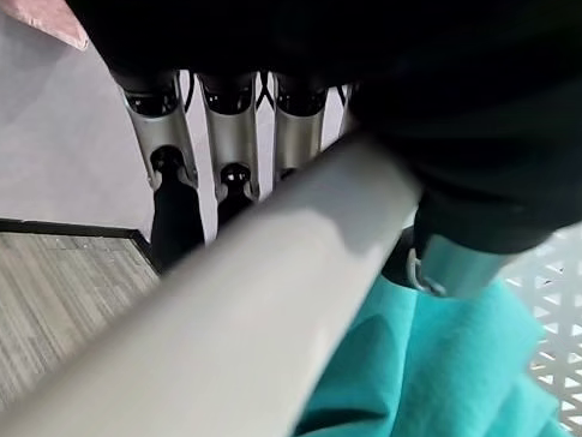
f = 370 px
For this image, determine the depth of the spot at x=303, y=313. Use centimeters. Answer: Around 6.2 centimeters
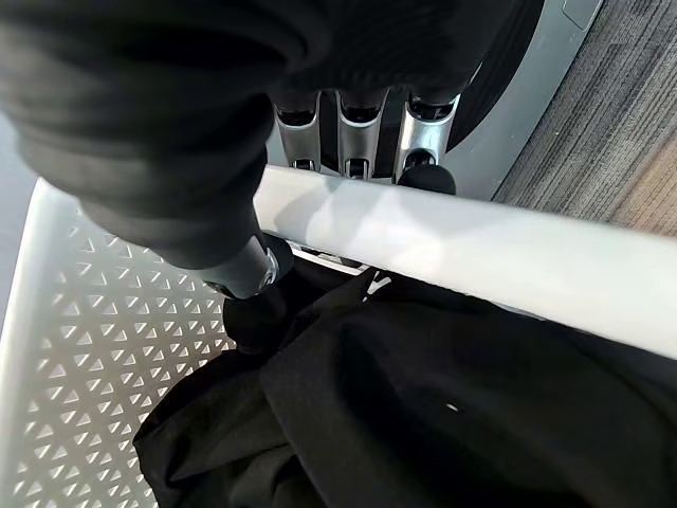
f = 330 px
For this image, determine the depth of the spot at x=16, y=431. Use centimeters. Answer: Around 12.6 centimeters
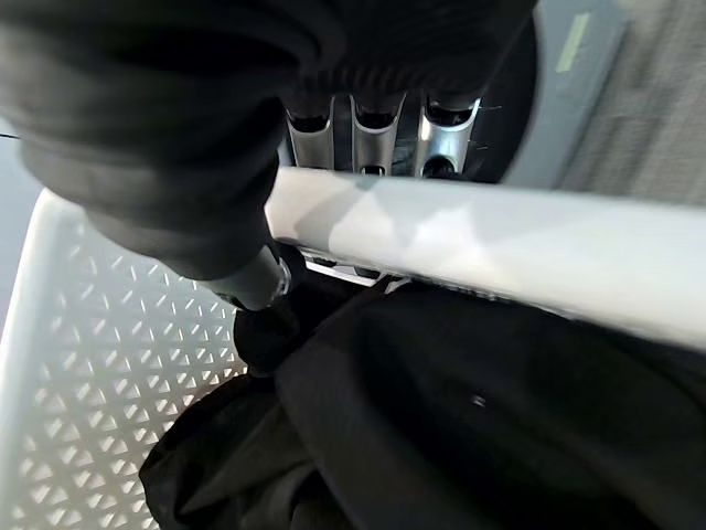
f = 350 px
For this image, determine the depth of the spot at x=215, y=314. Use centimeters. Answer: Around 17.0 centimeters
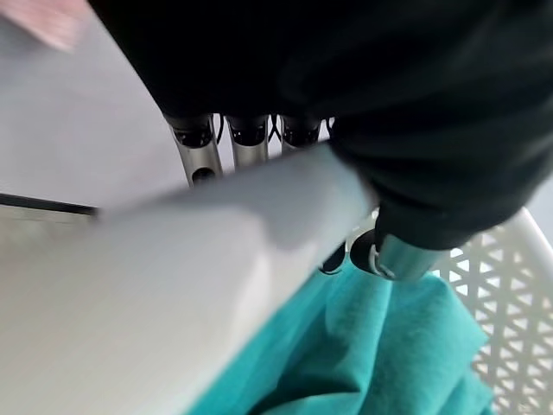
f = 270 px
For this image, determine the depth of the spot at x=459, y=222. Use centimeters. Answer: Around 6.7 centimeters
